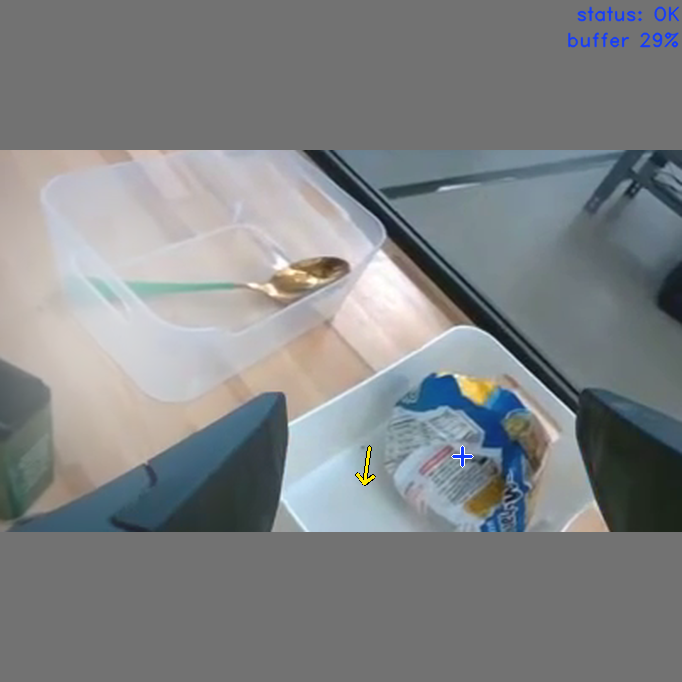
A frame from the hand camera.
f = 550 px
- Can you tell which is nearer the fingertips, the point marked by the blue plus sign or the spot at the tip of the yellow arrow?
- The point marked by the blue plus sign.
